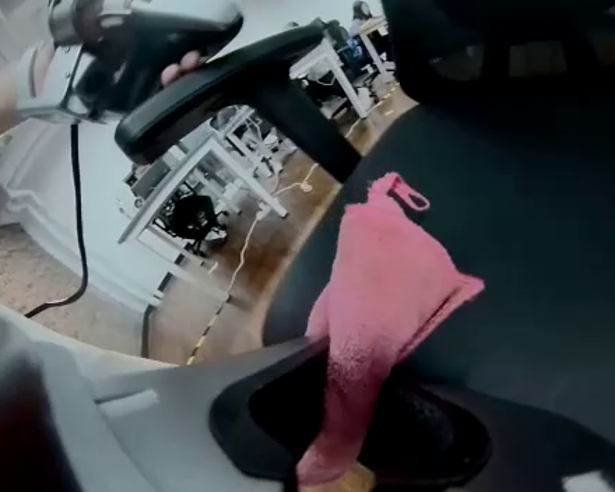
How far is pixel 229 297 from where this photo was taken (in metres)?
1.453

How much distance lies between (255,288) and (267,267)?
5.87 inches

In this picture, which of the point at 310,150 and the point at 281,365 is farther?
the point at 310,150

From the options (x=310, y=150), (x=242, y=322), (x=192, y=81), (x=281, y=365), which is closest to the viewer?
(x=281, y=365)

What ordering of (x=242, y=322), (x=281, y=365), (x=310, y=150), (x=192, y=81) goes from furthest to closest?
(x=242, y=322)
(x=310, y=150)
(x=192, y=81)
(x=281, y=365)

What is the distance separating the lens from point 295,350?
0.081 metres

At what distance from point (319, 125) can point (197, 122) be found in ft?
0.460

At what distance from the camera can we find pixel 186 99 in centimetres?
16.2

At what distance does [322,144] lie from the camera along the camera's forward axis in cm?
24.7

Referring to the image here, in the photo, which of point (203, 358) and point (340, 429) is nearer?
point (340, 429)

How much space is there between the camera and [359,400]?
84 millimetres

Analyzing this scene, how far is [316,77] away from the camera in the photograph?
1790 millimetres

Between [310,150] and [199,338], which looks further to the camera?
[199,338]

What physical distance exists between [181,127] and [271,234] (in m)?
1.373

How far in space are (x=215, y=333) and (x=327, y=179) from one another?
130.7 cm

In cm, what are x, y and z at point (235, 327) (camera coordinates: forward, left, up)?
(122.0, 43.6, -47.8)

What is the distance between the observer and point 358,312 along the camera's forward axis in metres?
0.088

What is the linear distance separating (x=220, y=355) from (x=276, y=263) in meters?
0.650

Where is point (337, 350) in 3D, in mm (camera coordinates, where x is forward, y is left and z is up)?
(88, -12, -46)

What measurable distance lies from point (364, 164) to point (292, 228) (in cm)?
117.1

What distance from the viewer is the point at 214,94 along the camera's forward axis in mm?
170

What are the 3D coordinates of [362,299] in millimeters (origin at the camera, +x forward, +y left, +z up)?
(90, -24, -24)

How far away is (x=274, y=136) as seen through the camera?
2.671 m
